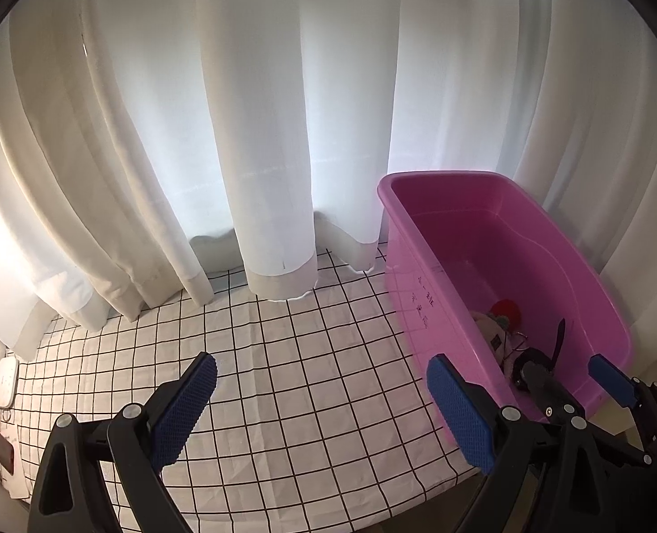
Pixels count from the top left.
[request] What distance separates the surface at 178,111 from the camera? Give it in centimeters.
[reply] 26.4cm
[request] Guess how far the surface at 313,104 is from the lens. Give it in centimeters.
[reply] 32.1cm
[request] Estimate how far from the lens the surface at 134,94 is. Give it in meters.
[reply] 0.221m
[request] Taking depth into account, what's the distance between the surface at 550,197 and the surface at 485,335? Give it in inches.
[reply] 12.8in
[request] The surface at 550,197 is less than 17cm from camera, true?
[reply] no
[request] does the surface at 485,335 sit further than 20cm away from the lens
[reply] yes
